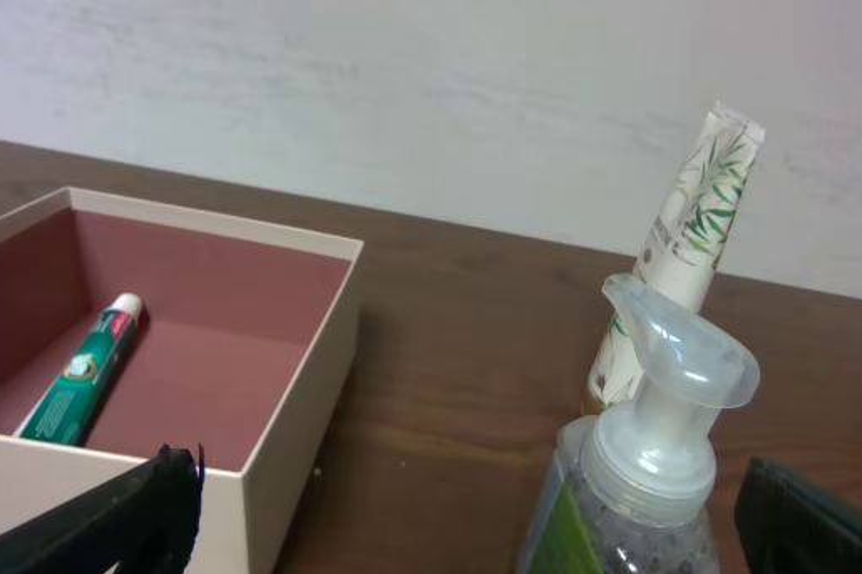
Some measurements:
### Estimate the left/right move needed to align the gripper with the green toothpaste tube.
From here, 21.1 cm left.

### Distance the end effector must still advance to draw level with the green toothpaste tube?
Still 15.2 cm.

